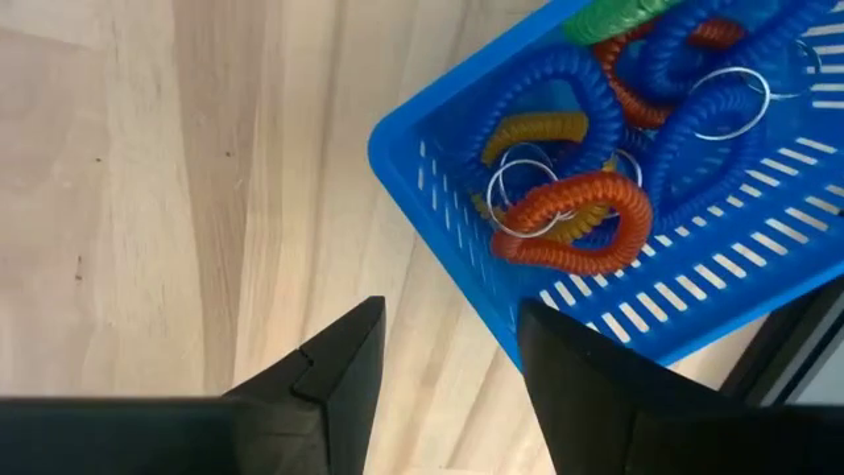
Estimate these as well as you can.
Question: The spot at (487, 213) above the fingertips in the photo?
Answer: yes

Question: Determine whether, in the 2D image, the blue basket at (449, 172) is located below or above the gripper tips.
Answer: above

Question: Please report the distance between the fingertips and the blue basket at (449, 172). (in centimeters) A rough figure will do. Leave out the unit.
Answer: 6

